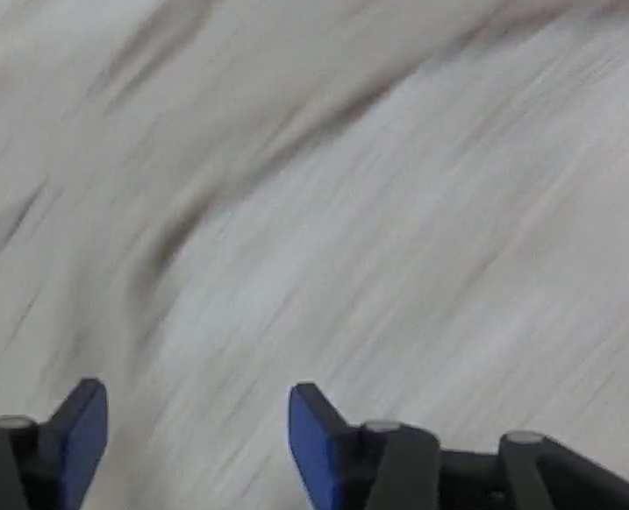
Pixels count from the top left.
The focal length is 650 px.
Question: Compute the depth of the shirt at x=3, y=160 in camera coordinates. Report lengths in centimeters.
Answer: Roughly 37.6 centimeters from the viewpoint.

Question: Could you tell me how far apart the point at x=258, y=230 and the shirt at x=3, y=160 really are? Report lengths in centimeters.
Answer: 21.1 centimeters

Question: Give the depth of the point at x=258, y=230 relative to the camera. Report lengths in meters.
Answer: Approximately 0.265 meters.

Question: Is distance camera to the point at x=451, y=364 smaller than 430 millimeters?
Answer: yes

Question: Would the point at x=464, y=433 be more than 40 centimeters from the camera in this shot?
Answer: no

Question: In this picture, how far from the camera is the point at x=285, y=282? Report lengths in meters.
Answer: Close to 0.244 meters.

